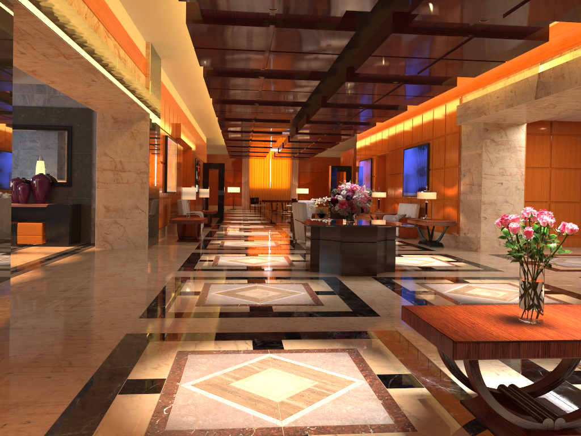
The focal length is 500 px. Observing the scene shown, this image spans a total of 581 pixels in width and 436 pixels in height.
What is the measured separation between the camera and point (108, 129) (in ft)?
33.2

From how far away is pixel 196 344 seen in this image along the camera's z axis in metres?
3.88

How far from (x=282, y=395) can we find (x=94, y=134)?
9.59 metres

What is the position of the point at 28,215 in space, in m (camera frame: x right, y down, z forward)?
(-5.72, 0.38, 10.98)

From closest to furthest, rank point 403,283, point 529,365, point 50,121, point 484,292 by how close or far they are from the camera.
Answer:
point 529,365 < point 484,292 < point 403,283 < point 50,121

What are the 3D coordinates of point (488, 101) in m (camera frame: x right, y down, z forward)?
(3.78, -1.84, 9.62)

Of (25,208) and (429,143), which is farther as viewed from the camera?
(429,143)

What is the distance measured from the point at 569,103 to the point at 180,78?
918 cm

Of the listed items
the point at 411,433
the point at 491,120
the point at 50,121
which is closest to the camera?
the point at 411,433

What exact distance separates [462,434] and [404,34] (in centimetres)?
529

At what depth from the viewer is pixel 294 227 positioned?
12220 millimetres

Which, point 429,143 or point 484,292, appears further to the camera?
point 429,143

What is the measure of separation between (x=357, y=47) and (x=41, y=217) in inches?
303

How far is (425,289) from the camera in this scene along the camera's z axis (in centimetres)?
630

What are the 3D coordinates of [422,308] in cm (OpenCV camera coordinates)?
(75, 63, 288)

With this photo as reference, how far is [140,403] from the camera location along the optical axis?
279 centimetres

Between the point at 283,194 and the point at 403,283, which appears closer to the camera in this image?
the point at 403,283

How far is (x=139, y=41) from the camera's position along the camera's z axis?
9574 millimetres

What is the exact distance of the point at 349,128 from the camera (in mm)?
16112

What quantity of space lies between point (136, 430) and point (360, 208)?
5636 millimetres

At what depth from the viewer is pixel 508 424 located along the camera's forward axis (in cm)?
255

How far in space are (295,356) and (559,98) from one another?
6.55 m

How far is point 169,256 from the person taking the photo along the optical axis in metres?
9.04
